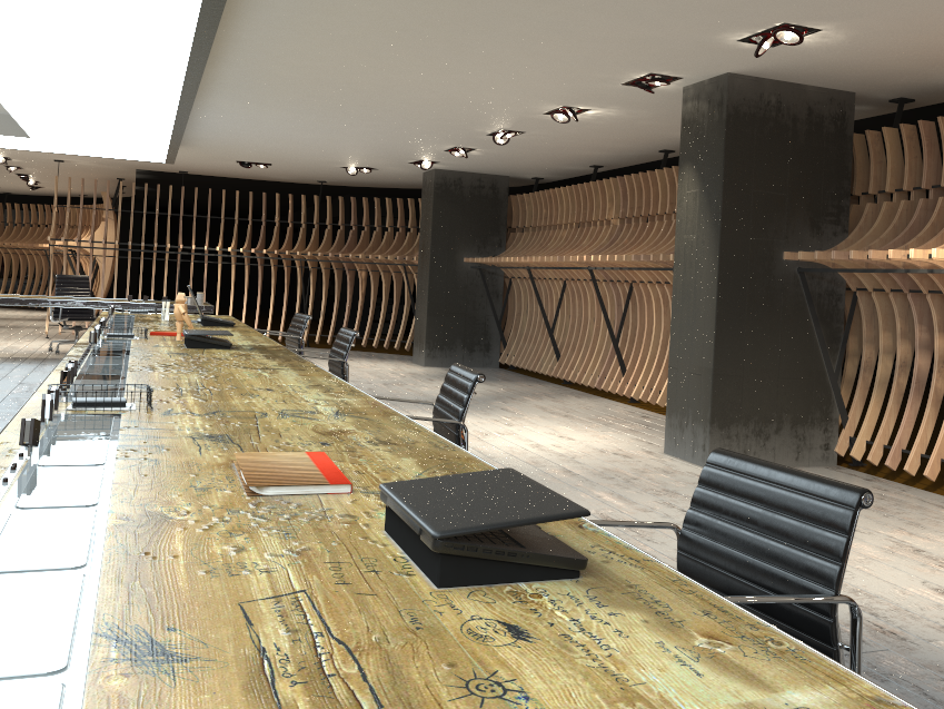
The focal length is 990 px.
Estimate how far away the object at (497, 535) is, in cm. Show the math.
Endpoints: (385, 528), (588, 514)
Actual span ≈ 34.7 cm
Span in pixels = sqrt((588 - 385)^2 + (528 - 514)^2) = 203 px
Distance = focal length * actual span / span in pixels = 990 * 34.7 / 203 = 169.2 cm
